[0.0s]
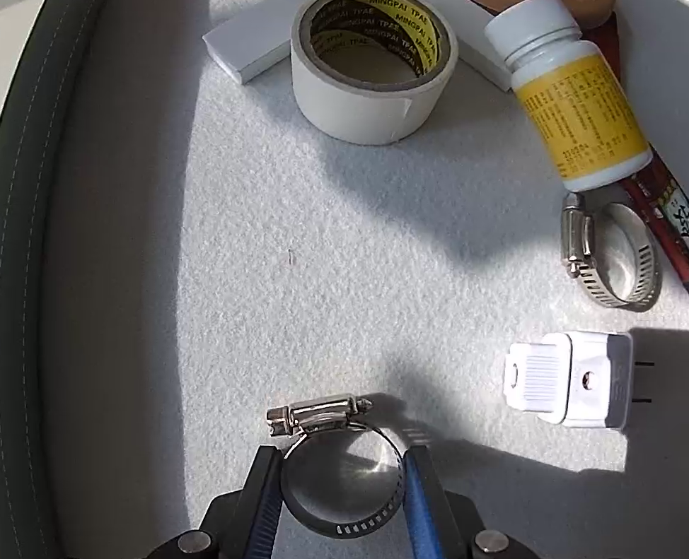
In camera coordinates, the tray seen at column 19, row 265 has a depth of 105 mm.
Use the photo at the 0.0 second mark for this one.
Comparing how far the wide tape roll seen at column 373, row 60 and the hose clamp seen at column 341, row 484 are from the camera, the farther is the wide tape roll.
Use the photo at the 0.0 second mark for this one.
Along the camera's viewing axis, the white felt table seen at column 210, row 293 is 124 mm out.
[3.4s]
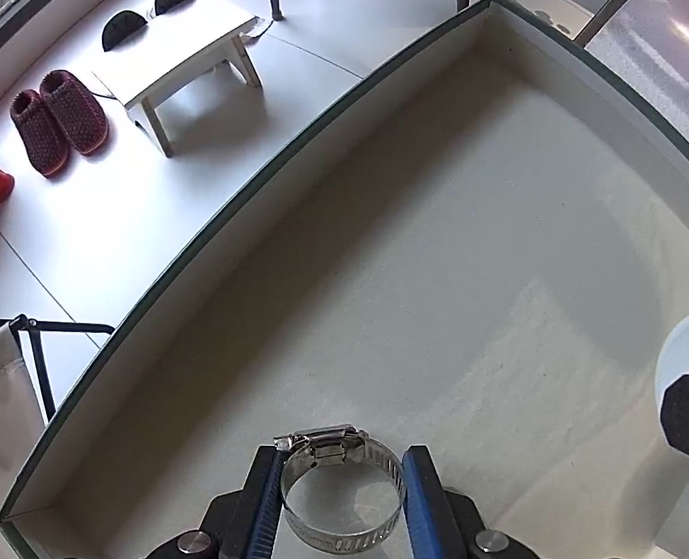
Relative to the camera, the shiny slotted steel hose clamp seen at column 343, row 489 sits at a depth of 124 mm.
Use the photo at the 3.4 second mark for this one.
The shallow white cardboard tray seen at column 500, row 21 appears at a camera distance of 164 mm.
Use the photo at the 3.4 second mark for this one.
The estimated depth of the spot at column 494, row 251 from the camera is 153 mm.
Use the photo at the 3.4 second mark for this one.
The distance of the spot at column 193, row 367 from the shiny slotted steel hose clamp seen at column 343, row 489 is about 65 mm.
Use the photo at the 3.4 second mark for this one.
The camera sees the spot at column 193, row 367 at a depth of 141 mm.
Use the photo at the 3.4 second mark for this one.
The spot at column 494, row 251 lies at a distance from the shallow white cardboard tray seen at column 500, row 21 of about 110 mm.
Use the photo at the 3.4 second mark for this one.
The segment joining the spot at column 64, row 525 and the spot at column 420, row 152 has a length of 200 mm.
